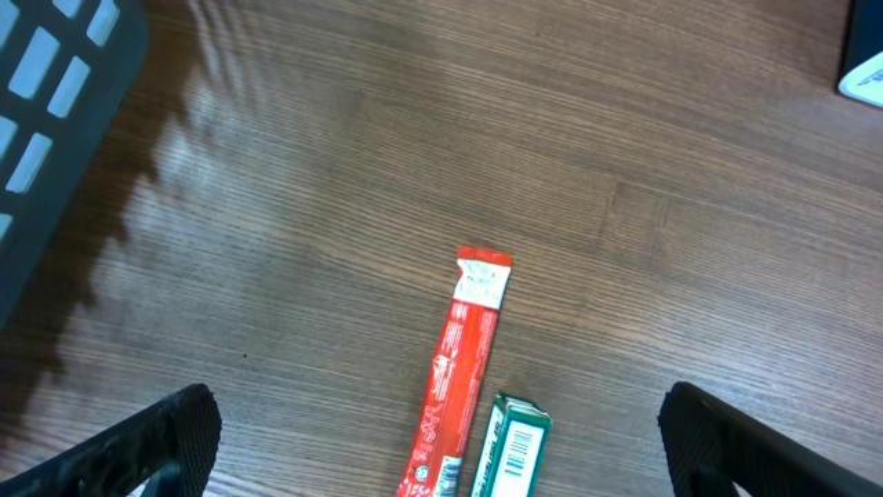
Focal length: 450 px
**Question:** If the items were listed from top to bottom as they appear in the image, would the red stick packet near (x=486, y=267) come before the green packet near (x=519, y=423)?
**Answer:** yes

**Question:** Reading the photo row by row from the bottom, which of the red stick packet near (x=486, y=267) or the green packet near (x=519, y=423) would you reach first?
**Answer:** the green packet

